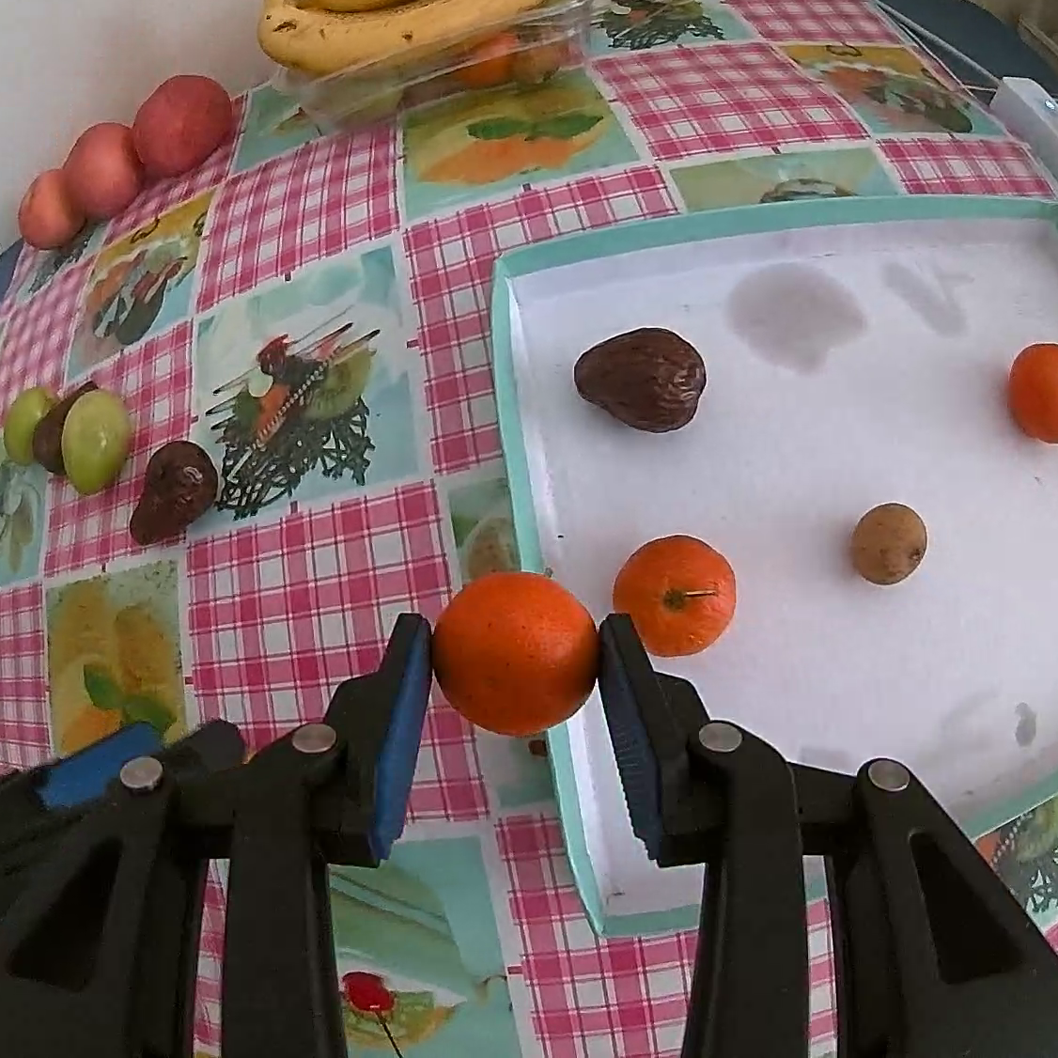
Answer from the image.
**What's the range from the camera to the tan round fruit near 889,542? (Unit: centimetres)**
About 14.8 cm.

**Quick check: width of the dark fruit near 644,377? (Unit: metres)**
Around 0.040 m across.

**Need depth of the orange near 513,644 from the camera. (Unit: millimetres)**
About 108 mm from the camera.

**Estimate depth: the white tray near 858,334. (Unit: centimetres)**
It's roughly 19.3 cm from the lens.

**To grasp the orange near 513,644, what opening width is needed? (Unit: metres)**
It measures about 0.034 m.

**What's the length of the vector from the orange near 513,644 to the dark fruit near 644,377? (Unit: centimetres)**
I'd say 10.5 cm.

